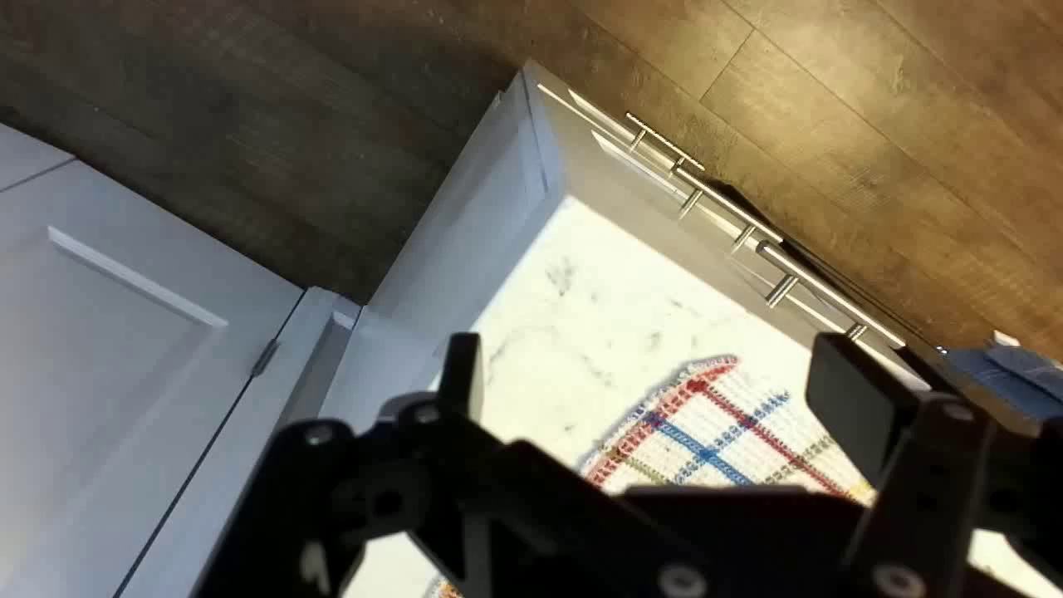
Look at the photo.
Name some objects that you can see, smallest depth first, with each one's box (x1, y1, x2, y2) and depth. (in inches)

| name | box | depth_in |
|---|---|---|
| plaid dish towel | [578, 355, 874, 504] | 12.8 |
| metal drawer handle | [756, 240, 906, 347] | 17.6 |
| blue cloth | [947, 346, 1063, 420] | 27.8 |
| white cabinet | [0, 127, 301, 598] | 35.9 |

